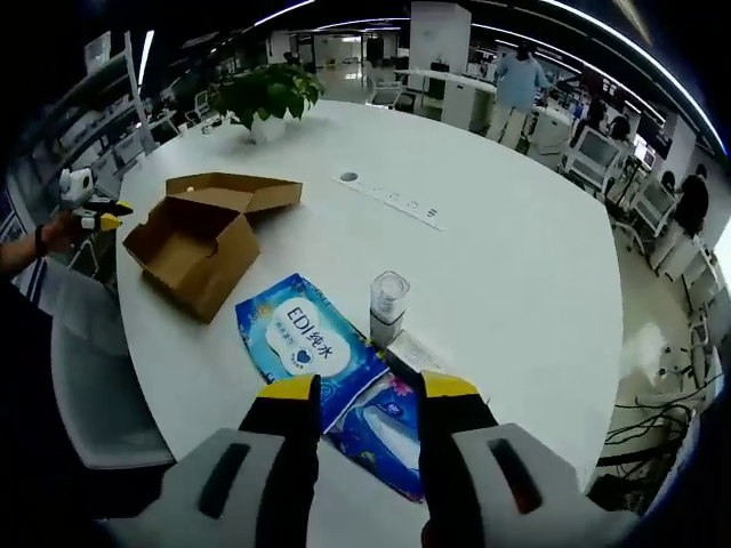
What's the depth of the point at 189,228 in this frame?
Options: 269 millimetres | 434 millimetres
434 millimetres

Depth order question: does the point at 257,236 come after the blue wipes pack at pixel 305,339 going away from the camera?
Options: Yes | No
Yes

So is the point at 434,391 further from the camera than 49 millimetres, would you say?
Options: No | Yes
Yes

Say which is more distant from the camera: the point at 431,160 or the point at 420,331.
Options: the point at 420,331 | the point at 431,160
the point at 431,160

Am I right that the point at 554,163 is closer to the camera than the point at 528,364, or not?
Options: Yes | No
No

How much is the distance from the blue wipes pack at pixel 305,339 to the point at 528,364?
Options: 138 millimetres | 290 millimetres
290 millimetres

